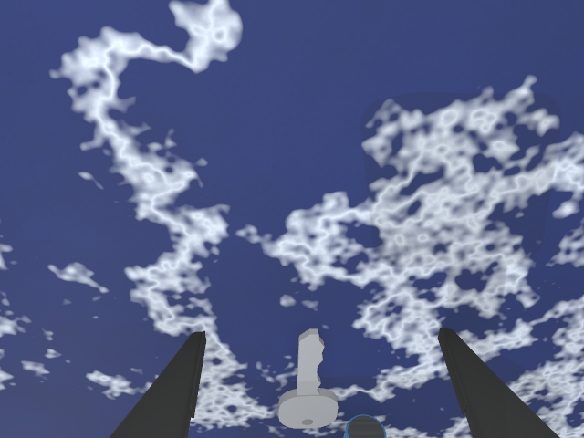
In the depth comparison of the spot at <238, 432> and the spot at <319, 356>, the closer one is the spot at <319, 356>.
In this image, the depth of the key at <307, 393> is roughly 6.5 in.
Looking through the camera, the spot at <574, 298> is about 5.8 in away.
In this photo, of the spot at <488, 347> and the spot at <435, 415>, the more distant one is the spot at <435, 415>.
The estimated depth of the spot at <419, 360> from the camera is 6.4 in.
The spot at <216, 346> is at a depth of 6.0 in.
